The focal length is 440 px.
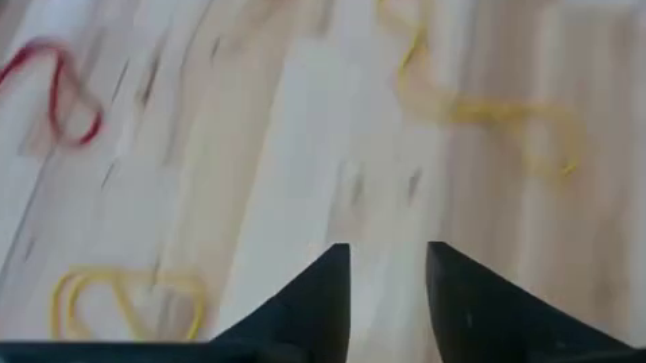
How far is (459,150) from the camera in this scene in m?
0.206

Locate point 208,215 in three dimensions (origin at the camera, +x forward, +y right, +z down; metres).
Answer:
(0.228, -0.058, 0.017)

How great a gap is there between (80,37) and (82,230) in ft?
0.428

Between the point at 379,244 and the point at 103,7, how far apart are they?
0.787ft

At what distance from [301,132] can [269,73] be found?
4.3 cm

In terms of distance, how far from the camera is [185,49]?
0.266 meters

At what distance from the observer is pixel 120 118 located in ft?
0.857

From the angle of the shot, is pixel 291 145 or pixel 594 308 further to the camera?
pixel 291 145

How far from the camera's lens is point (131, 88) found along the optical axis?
0.266 metres

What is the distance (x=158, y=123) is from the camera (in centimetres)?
25.4

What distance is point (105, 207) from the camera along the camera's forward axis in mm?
245

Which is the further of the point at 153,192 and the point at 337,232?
the point at 153,192

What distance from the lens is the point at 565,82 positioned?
20.4 cm

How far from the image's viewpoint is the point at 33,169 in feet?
0.869

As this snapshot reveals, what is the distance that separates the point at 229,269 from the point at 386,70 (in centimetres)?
12.9

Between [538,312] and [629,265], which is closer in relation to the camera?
[538,312]

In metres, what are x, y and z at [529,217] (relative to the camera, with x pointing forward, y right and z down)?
(0.189, 0.092, 0.016)
